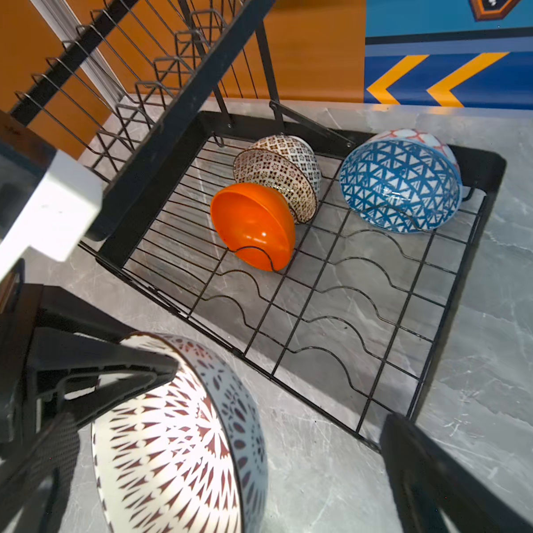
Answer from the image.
Q1. To set a sponge in the opposite half of the image from the part of the cream patterned bowl at (180, 467), should the robot put it in the left or right half?
A. left
B. right
A1. B

Q2. Pushing it toward the image centre, which direction does the cream patterned bowl at (180, 467) go: left or right?
A. left
B. right
A2. B

